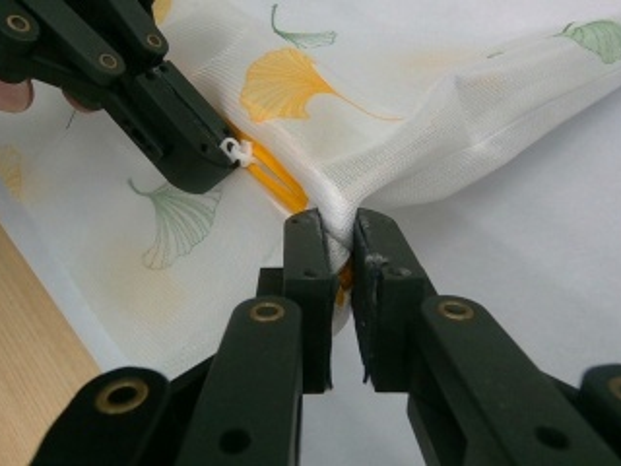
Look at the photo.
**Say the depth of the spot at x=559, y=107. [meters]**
About 0.16 meters.

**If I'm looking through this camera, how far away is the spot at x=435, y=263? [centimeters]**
About 16 centimeters.

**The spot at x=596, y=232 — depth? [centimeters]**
About 16 centimeters.

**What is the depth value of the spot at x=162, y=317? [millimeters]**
About 180 millimeters.

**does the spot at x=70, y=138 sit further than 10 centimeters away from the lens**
Yes.

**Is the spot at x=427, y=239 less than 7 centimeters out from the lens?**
No.

